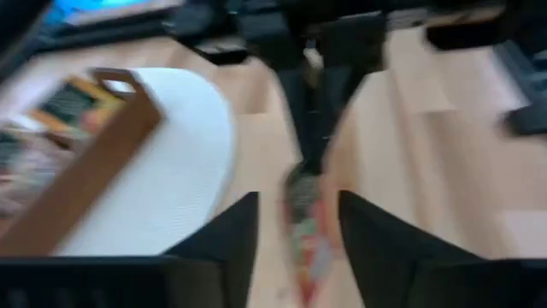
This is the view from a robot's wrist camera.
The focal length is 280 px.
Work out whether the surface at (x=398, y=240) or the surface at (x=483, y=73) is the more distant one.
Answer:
surface at (x=483, y=73)
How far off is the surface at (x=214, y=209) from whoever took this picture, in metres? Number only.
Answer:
0.234
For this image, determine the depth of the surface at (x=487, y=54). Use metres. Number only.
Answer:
0.294
